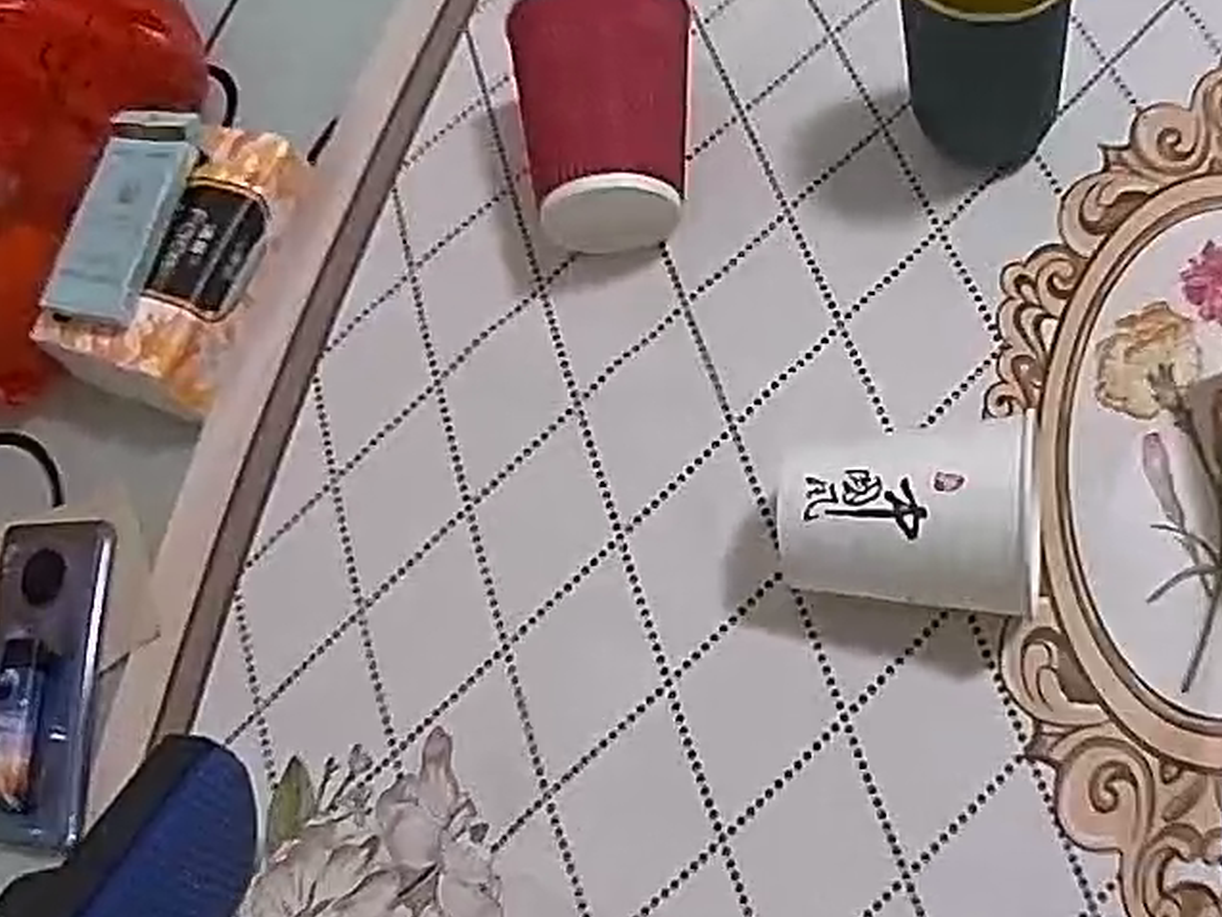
Sliding a ruler held flat across the picture from its bottom edge upward, which of the white flowered cup located at (x=925, y=517) or the red paper cup located at (x=595, y=41) does the ruler reach first?
Answer: the white flowered cup
Would a robot that believes the red paper cup located at (x=595, y=41) is further right than the white flowered cup located at (x=925, y=517) in this view be mistaken?
Answer: yes
Looking at a see-through print of this image from the printed side, is the red paper cup located at (x=595, y=41) to the right or left of the white flowered cup located at (x=925, y=517)?
Answer: left
